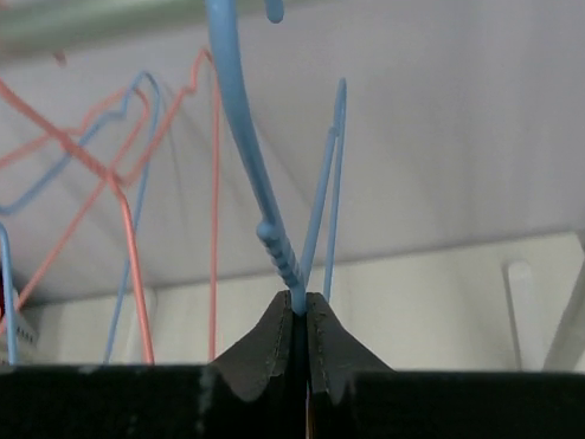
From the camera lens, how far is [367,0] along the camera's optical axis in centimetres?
40.1

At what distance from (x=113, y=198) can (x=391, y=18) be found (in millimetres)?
385

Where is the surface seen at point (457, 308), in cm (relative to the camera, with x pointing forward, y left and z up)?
(63.8, -22.5, -12.0)

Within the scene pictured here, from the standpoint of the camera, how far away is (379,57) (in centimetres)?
44.1

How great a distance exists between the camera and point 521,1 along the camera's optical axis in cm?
39.8

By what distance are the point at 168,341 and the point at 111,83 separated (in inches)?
16.10

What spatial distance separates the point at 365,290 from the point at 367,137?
0.849ft

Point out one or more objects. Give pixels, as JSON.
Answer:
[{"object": "pale blue hanger", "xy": [276, 251]}]

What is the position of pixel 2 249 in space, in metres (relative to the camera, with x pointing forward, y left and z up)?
(0.676, 0.398, -0.041)

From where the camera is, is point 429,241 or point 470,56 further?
point 429,241

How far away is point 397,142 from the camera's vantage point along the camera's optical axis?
1.716 feet

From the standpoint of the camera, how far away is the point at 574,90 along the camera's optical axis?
1.526ft

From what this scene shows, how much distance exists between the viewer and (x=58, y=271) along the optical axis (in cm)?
74.2

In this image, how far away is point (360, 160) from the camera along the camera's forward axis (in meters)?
0.546

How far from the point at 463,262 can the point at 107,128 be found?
491mm

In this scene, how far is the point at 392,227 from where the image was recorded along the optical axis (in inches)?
25.41

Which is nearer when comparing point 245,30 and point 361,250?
point 245,30

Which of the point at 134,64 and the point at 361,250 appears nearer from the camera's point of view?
the point at 134,64
